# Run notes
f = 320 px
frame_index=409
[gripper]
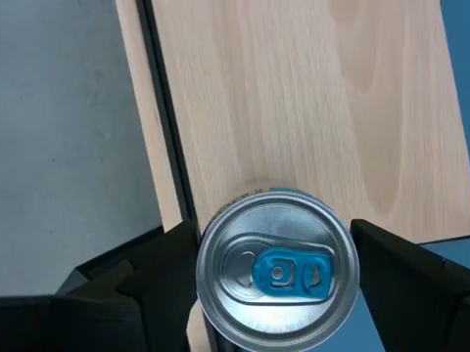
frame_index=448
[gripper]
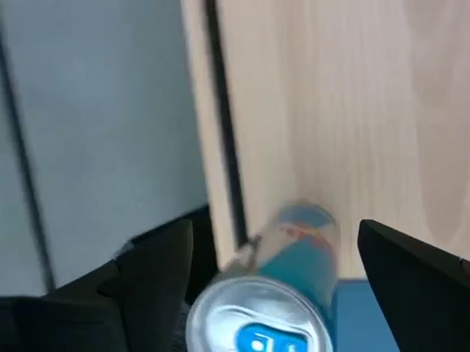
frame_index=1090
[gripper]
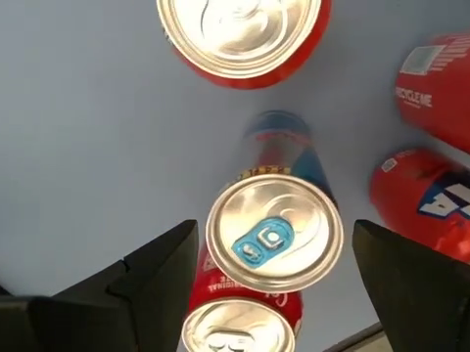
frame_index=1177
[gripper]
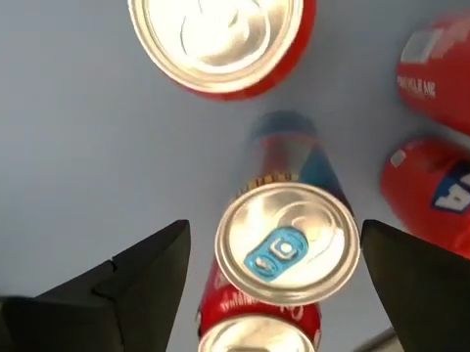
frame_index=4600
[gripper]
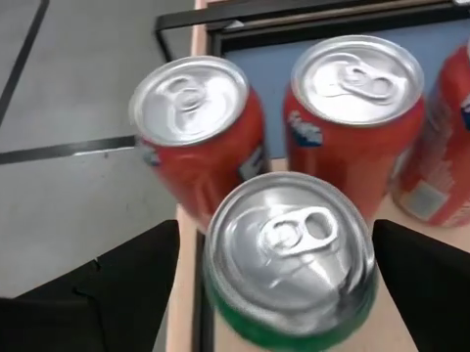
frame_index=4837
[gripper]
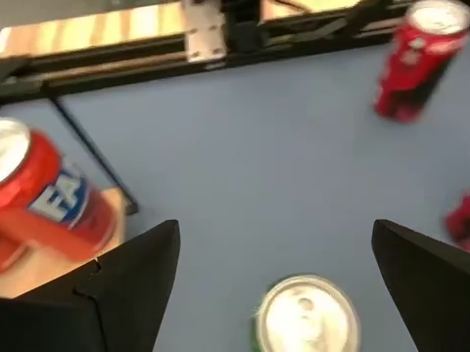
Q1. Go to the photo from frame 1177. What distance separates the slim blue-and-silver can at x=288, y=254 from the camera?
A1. Roughly 117 mm.

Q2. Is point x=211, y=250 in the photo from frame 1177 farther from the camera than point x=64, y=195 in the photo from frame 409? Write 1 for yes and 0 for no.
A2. 0

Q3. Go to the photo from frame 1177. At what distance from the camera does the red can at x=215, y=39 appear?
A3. Roughly 102 mm.

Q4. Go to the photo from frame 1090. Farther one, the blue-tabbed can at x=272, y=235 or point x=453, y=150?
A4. Point x=453, y=150.

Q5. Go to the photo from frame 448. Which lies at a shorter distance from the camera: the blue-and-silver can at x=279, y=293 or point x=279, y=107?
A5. The blue-and-silver can at x=279, y=293.

